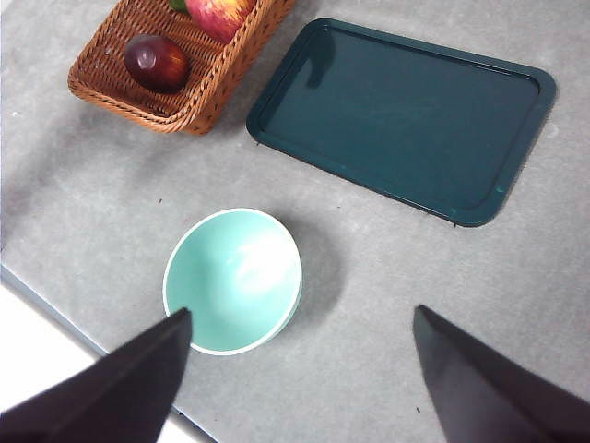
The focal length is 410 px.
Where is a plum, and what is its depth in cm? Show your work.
Location: (158, 63)
Edge pixels: (146, 89), (165, 37)
Size in the image = sqrt((165 - 146)**2 + (89 - 37)**2) = 55 px
Physical size ~ 6.1 cm
Distance = focal length * physical size / size in the image = 410 * 6.1 / 55 = 45.5 cm
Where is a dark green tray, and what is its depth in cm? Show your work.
Location: (401, 114)
Edge pixels: (283, 58), (526, 159)
Size in the image = sqrt((526 - 283)**2 + (159 - 58)**2) = 263 px
Physical size ~ 27.1 cm
Distance = focal length * physical size / size in the image = 410 * 27.1 / 263 = 42.2 cm
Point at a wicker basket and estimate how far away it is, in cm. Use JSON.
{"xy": [198, 97], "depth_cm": 40.5}
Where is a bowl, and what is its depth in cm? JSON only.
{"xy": [232, 280], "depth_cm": 39.1}
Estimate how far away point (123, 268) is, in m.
0.43
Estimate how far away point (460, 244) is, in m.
0.35
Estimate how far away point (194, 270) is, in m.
0.37
